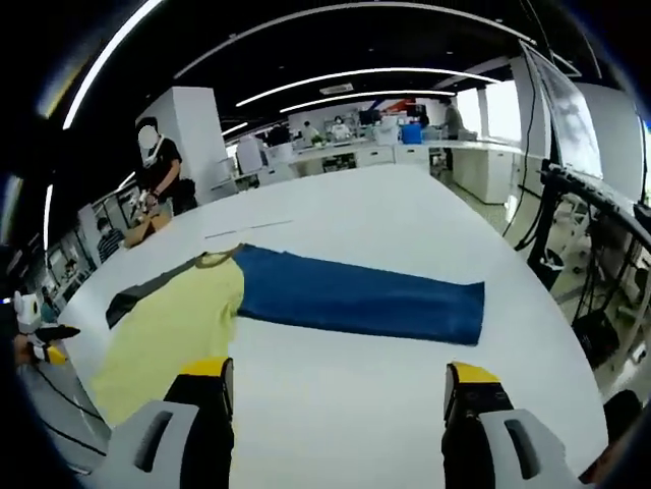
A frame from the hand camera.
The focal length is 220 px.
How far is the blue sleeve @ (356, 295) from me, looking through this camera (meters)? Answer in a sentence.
The depth of the blue sleeve @ (356, 295) is 0.261 m.

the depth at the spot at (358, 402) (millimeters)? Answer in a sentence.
Along the camera's viewing axis, the spot at (358, 402) is 155 mm out.

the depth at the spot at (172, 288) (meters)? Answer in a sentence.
From the viewpoint of this photo, the spot at (172, 288) is 0.365 m away.

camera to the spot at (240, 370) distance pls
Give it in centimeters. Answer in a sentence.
The spot at (240, 370) lies at roughly 19.8 cm from the camera.

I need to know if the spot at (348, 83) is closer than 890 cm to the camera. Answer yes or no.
yes

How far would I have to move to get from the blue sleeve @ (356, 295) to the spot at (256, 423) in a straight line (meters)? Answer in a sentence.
A straight line from the blue sleeve @ (356, 295) to the spot at (256, 423) would be 0.183 m long.

